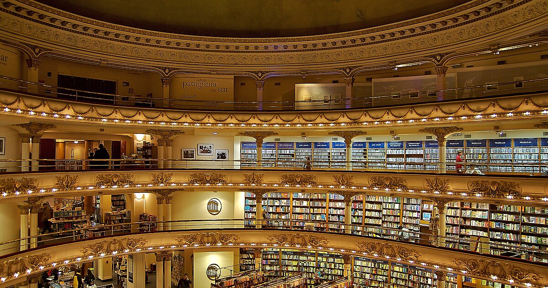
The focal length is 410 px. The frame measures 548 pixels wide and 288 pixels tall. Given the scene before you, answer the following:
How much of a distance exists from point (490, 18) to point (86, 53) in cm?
1549

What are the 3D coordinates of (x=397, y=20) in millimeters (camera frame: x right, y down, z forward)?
(5078, -5060, 16781)

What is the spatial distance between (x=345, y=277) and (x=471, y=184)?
535cm

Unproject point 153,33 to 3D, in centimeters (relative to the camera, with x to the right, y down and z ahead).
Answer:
(-515, -472, 1753)

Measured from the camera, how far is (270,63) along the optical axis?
19.2 m

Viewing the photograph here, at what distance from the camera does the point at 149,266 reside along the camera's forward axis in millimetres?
19891

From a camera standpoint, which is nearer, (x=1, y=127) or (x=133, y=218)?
(x=1, y=127)

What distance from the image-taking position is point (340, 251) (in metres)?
15.9

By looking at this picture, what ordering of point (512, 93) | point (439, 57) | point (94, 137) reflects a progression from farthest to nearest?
point (94, 137) > point (439, 57) > point (512, 93)

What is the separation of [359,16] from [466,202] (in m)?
8.71

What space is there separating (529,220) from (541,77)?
5108mm

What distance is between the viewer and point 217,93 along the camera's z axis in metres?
19.9

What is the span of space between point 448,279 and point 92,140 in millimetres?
16638

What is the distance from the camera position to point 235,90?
67.1 ft

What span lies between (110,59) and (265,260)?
11.1 meters

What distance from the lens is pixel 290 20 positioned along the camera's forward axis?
18750mm

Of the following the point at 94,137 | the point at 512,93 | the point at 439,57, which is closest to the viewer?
the point at 512,93

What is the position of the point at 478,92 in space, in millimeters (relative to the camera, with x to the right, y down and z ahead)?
(7837, -1988, 15711)

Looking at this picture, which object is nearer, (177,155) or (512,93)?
(512,93)

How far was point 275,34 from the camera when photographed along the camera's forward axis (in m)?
19.0

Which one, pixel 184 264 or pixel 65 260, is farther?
pixel 184 264

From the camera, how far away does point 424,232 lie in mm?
15469

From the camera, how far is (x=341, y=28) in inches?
715
